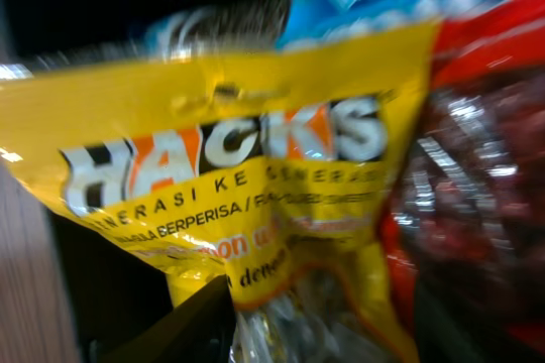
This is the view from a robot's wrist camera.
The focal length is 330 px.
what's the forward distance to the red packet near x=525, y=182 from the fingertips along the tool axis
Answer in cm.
1.5 centimeters
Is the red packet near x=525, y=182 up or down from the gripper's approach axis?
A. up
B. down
A
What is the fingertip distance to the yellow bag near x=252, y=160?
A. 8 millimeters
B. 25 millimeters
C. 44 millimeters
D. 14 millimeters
C
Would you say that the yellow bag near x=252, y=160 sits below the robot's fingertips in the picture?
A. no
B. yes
A
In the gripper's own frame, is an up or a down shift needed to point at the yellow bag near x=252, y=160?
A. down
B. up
B
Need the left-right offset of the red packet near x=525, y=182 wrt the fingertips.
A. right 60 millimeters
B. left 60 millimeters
A
